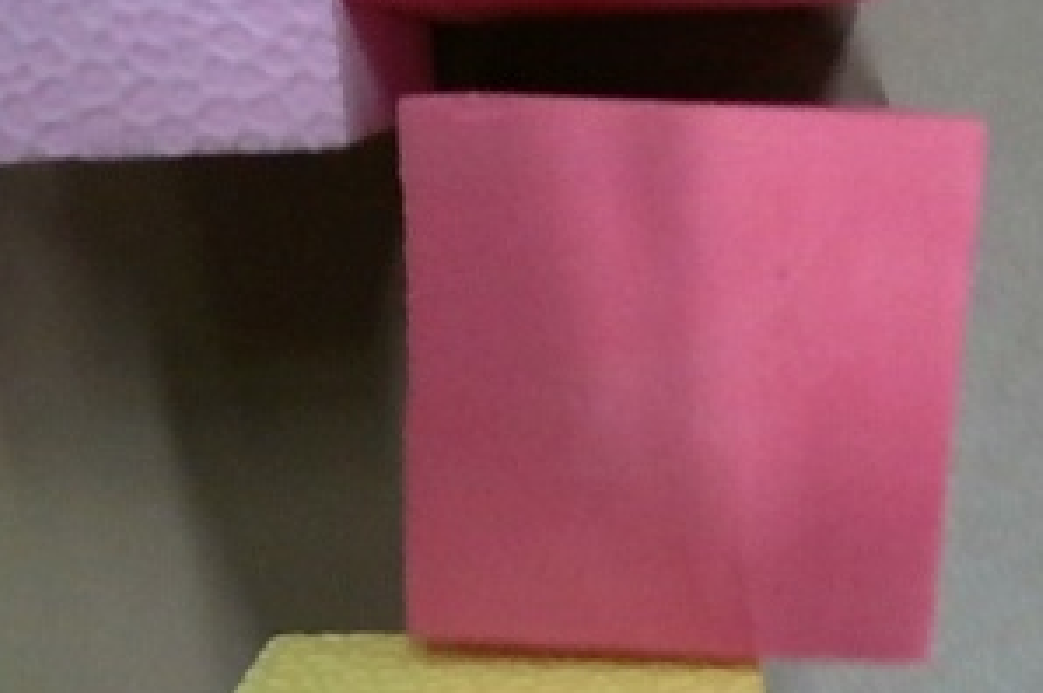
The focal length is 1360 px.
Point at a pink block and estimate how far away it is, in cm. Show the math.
Pixel: (687, 313)
Edge pixels: (671, 656), (694, 107)
Size in pixels = √((694 − 671)² + (656 − 107)²) = 549 px
Physical size ≈ 5.9 cm
Distance from the camera = focal length × physical size ÷ size in pixels = 1360 × 5.9 ÷ 549 = 14.6 cm
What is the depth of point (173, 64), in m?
0.133
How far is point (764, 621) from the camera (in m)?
0.150
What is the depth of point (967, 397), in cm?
20.2
